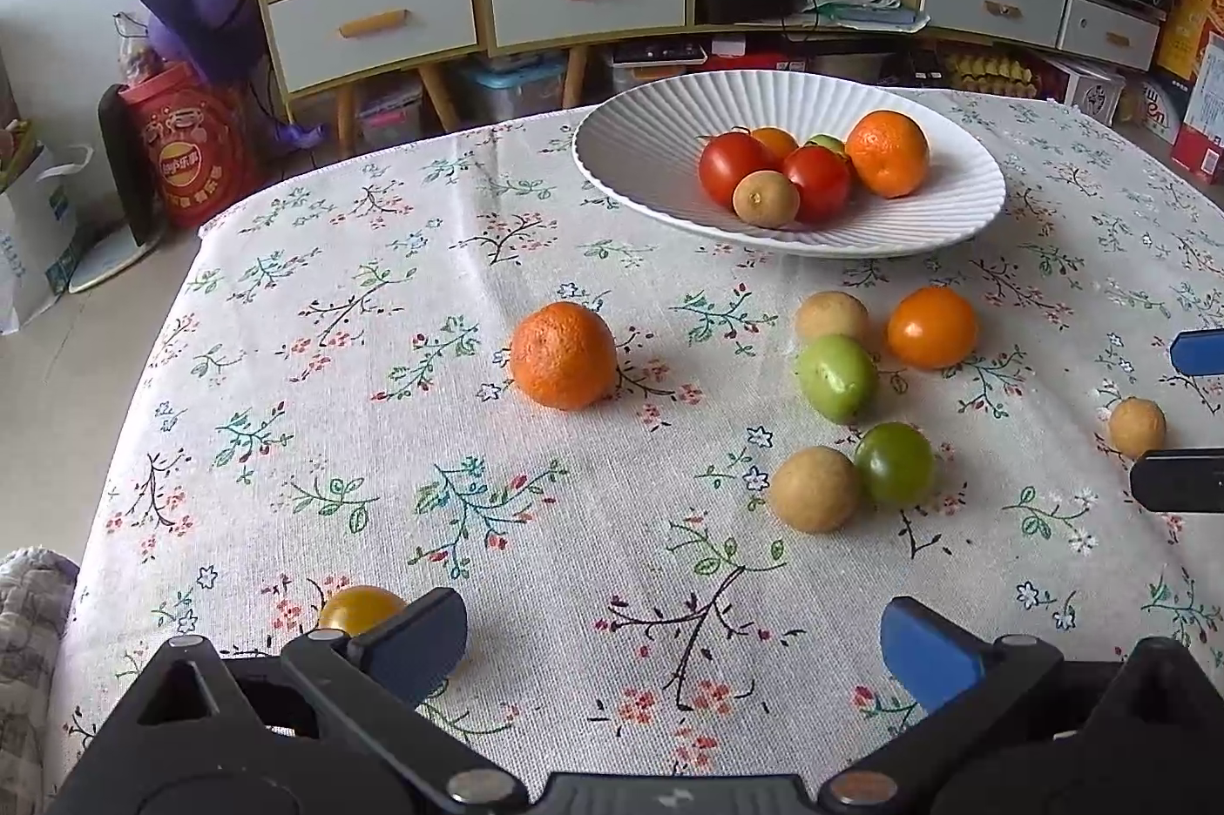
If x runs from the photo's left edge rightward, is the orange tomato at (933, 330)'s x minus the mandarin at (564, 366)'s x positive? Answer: yes
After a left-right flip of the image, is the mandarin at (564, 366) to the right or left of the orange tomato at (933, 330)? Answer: right
